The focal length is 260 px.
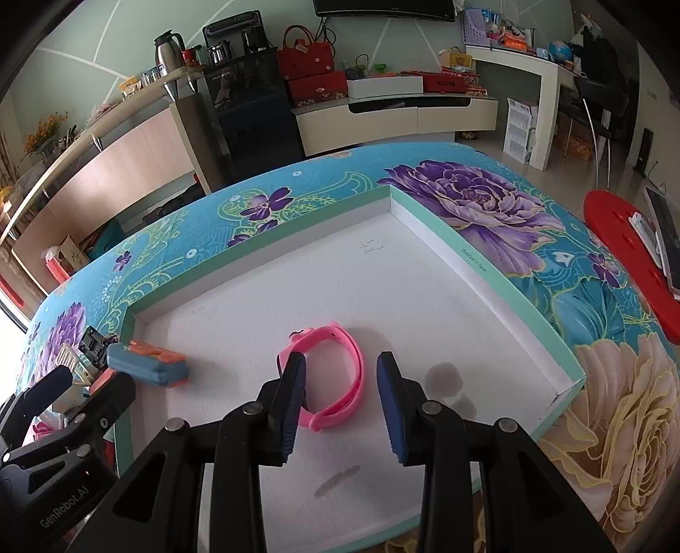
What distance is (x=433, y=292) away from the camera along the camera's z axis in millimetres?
184

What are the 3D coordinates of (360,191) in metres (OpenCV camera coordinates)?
(0.024, -0.116, 0.283)

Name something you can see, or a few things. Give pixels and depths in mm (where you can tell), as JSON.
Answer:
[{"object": "red stool", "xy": [629, 255]}, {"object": "pink wristband", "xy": [340, 374], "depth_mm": 157}, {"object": "blue-and-orange block", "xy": [146, 366], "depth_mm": 135}]

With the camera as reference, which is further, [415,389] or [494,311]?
[494,311]

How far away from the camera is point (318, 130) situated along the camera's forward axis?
1076 mm

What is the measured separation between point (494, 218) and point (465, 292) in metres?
0.109

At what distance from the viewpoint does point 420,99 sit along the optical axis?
107.4 cm

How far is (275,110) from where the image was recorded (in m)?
0.925

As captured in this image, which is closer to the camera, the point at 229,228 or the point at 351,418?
the point at 351,418

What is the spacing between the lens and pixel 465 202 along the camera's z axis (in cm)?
24.6

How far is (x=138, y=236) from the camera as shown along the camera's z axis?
1.079 feet

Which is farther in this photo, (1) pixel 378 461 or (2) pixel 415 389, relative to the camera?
(1) pixel 378 461

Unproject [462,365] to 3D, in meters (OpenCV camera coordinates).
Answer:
(0.078, 0.045, 0.146)

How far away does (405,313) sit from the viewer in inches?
6.97

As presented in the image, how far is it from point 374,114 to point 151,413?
139.0 cm

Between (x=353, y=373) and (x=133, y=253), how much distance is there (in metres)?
0.363

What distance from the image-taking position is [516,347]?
5.67 inches
